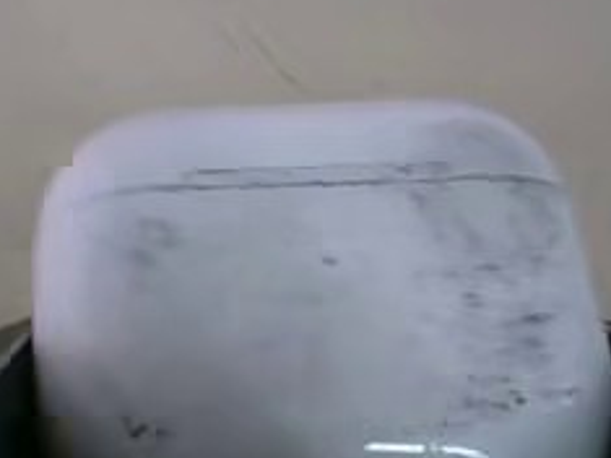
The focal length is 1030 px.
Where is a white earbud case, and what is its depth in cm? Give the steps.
Pixel: (323, 334)
Edges: (35, 352), (598, 313)
Size in pixels = √((598 − 35)² + (352 − 313)²) = 564 px
Real size ≈ 4.7 cm
Depth = focal length × real size / size in pixels = 1030 × 4.7 / 564 = 8.6 cm
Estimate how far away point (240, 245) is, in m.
0.086
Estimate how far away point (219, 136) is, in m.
0.092
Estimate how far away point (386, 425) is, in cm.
8.0
